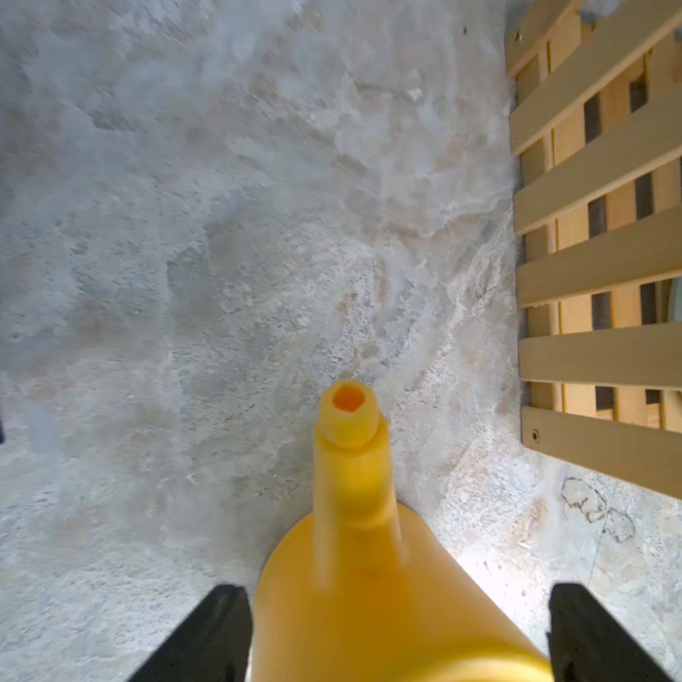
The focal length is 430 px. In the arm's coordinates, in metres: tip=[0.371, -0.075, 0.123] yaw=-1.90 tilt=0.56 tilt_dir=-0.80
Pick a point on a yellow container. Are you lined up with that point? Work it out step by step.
Yellow container: at (387, 649)
Spot straight below the gripper: (368, 548)
Error right in the picture ~ -0.001 m
Error up in the picture ~ -0.014 m
Picture right, in the arm's axes = (cos(yaw), sin(yaw)) = (cos(-1.90), sin(-1.90)) = (-0.323, -0.946)
Picture up, in the arm's axes = (-sin(yaw), cos(yaw)) = (0.946, -0.323)
Move = error right * picture right + error up * picture up = -0.001 * (-0.323, -0.946) + (-0.014) * (0.946, -0.323) = (-0.013, 0.005) m
Goal = tip + move = (0.371, -0.075) + (-0.013, 0.005) = (0.358, -0.070) m
Length of the move = sqrt((-0.013)**2 + 0.005**2) = 0.014 m
Lined up (within 0.02 m)? 0.014 < 0.02, so yes
